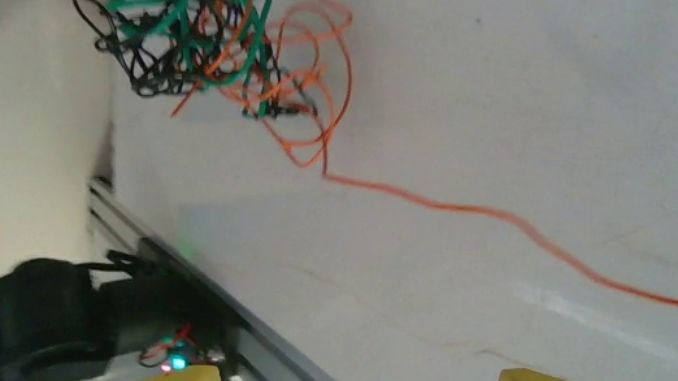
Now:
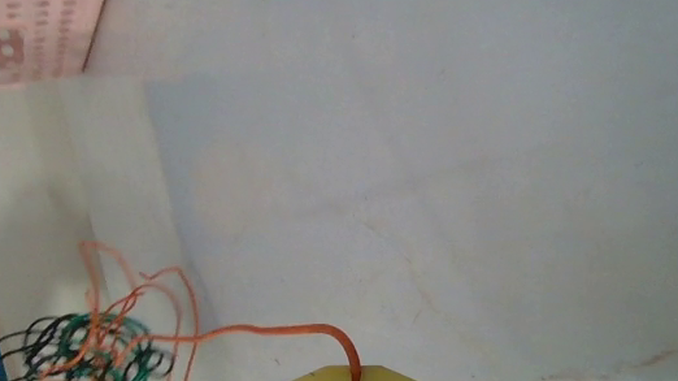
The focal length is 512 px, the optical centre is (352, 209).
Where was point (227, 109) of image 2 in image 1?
out of view
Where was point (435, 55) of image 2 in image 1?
out of view
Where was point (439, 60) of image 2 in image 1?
out of view
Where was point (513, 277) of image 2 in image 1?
out of view
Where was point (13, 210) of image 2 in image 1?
out of view
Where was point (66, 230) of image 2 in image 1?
out of view
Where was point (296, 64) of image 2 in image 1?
out of view
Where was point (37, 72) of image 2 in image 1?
out of view
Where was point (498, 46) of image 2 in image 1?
out of view
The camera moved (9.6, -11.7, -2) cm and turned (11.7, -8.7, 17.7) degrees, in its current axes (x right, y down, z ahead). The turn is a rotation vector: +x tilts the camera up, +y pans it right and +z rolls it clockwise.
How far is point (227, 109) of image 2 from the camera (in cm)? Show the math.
Same point in image 1: out of view, so can't triangulate
Depth by eye ≈ 21.3 cm
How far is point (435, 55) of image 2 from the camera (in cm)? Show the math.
Same point in image 1: out of view, so can't triangulate
Depth by eye ≈ 11.3 cm
